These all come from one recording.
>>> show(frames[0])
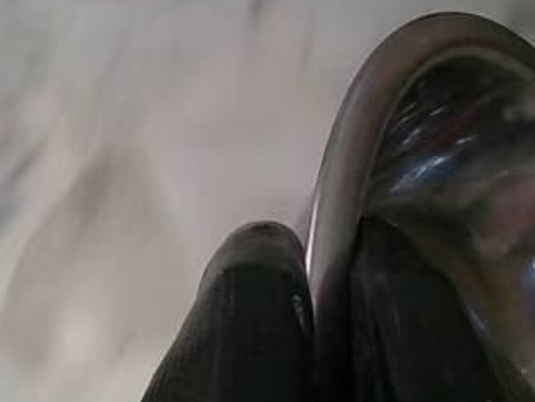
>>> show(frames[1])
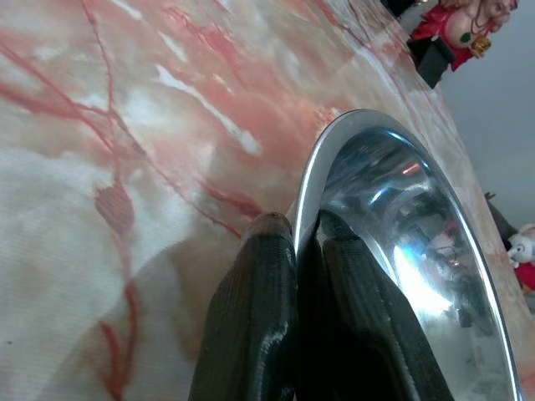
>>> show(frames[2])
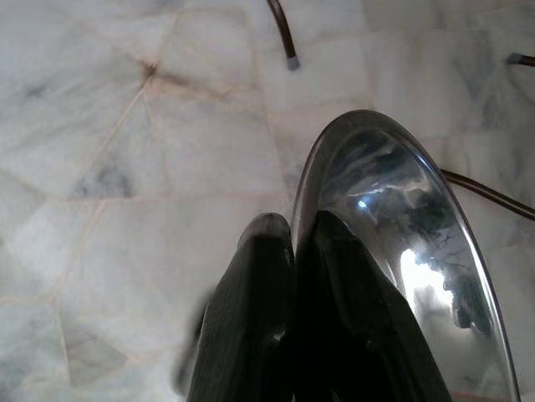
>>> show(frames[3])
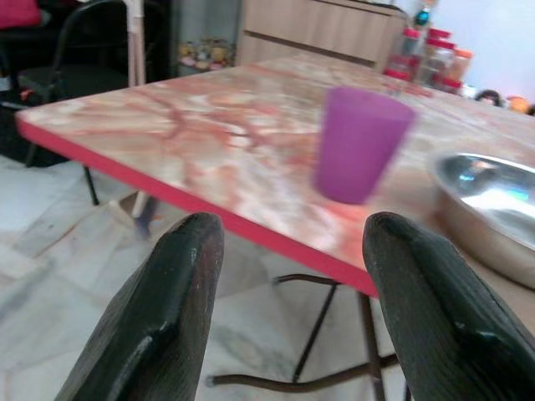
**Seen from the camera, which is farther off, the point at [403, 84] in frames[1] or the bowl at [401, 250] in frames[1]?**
point at [403, 84] in frames[1]

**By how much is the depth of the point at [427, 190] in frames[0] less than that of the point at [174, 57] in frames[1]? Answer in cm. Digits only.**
3.3

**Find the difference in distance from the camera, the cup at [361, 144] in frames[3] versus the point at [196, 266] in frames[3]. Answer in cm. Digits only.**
18.6

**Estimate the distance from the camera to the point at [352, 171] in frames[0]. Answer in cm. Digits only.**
9.2

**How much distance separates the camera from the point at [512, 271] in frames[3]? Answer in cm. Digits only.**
23.1

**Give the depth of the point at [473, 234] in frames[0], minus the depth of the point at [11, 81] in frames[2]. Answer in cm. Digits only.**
-47.0

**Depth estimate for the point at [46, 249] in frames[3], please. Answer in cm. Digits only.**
113.7

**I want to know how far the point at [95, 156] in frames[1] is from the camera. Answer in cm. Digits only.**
13.6

